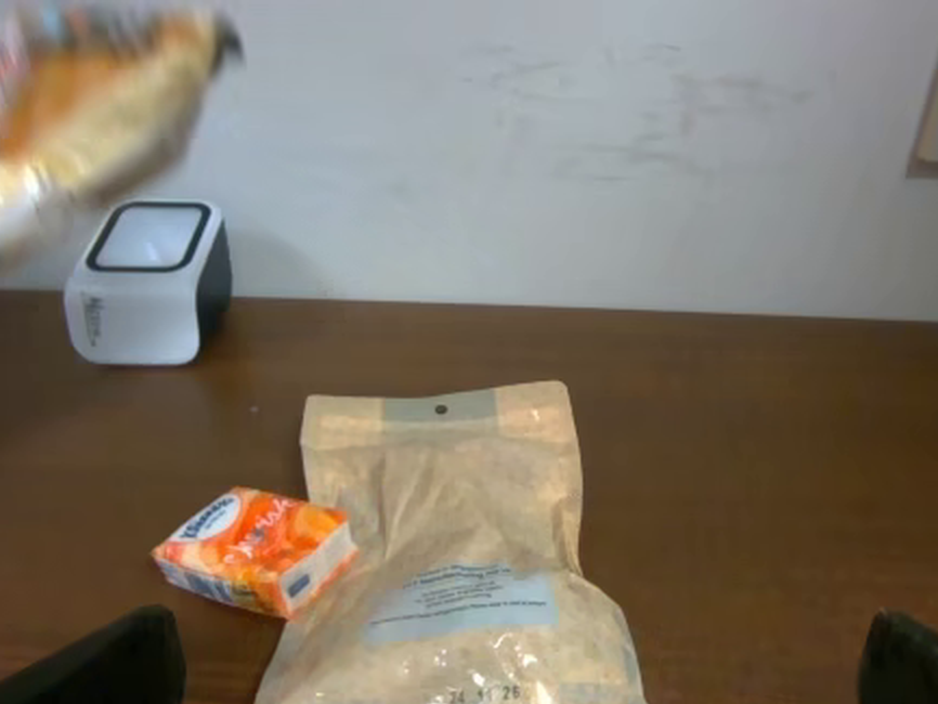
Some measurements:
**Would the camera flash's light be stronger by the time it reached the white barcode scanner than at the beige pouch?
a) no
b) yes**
a)

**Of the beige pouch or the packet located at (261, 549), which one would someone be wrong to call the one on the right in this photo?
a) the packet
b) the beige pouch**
a)

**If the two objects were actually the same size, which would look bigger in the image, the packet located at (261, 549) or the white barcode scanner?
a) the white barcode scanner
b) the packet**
b)

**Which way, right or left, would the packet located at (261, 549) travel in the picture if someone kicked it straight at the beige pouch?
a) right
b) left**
a)

